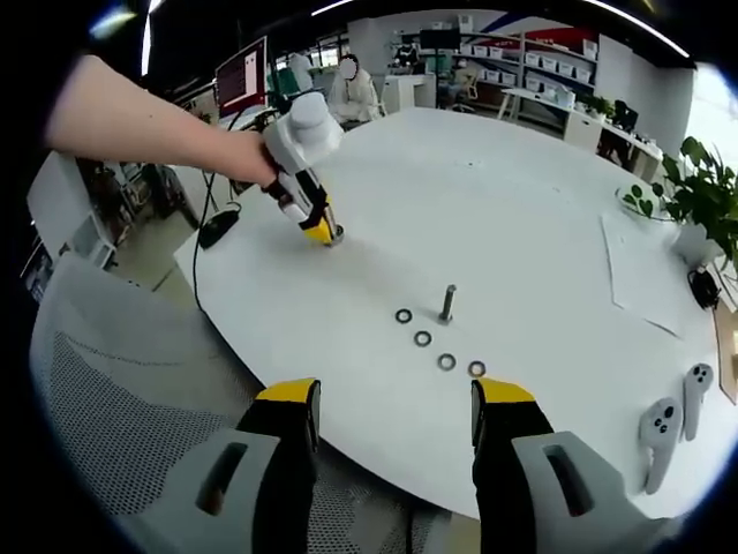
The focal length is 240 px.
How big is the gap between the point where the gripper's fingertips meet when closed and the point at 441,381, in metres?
0.12

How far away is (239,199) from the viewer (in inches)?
20.93

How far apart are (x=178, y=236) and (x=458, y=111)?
4851 millimetres

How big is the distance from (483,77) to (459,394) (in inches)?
230.85

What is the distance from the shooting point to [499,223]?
36.7 cm

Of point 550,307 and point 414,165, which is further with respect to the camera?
point 414,165

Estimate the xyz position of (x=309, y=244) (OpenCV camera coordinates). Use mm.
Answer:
(-122, -50, 375)

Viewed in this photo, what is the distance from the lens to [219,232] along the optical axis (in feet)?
1.39

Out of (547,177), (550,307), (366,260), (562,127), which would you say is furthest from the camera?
(562,127)

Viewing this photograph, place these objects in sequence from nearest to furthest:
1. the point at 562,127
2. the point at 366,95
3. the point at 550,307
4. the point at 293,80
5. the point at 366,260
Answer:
the point at 550,307 < the point at 366,260 < the point at 293,80 < the point at 366,95 < the point at 562,127

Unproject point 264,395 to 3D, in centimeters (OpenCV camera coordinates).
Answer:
(-5.0, 4.9, 8.2)

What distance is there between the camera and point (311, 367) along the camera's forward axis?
0.795ft

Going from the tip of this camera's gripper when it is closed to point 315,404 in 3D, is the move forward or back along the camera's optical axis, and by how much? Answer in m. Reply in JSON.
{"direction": "back", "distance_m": 0.039}

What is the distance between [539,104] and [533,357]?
5558 millimetres

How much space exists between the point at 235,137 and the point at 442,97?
4621 mm

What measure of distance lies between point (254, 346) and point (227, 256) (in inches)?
8.45

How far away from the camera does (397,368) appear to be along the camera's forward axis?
23.6cm

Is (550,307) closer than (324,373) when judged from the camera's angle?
No

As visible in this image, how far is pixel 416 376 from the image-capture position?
228 millimetres

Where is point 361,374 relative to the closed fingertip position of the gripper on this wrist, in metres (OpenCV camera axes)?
(-0.036, 0.046, 0.107)

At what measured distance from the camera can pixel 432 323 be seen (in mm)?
266

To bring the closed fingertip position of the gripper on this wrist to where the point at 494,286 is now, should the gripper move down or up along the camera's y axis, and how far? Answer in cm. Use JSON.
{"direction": "up", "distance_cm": 4.1}

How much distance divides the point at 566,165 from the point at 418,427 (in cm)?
78.0

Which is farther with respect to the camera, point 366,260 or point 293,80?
point 293,80

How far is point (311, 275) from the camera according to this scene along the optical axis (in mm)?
330

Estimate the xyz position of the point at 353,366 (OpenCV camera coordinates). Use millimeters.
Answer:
(-34, 96, 241)

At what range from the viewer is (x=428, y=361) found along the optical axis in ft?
0.78
